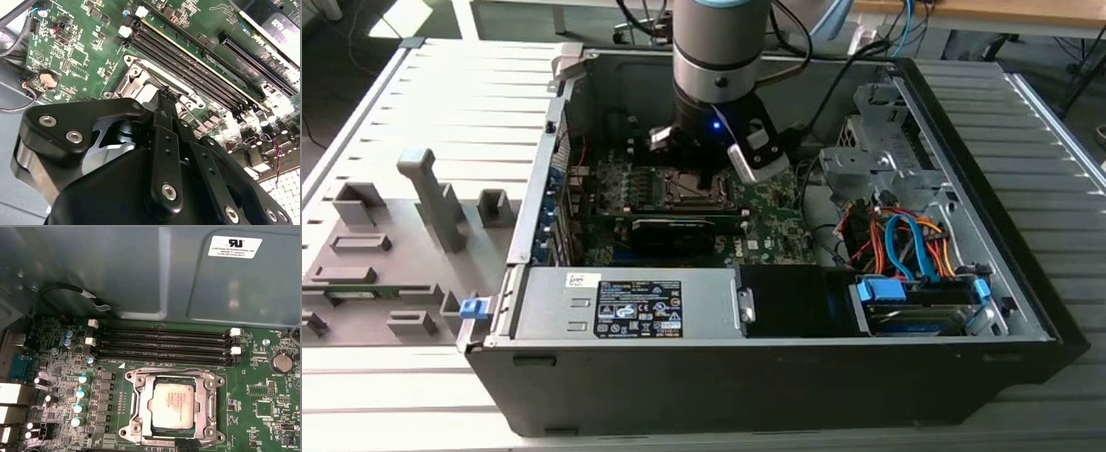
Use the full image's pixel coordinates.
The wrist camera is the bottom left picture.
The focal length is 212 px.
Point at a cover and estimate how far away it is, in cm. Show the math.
Location: (206, 401)
Endpoints: (171, 445), (173, 368)
Size in the image = sqrt((173 - 171)^2 + (445 - 368)^2) = 77 px
Real size: about 7.4 cm
Distance = focal length * real size / size in the image = 212 * 7.4 / 77 = 20.4 cm
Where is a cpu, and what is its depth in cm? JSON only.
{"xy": [171, 404], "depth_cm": 20.5}
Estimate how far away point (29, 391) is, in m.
0.20
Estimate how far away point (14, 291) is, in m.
0.17
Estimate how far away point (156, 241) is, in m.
0.14
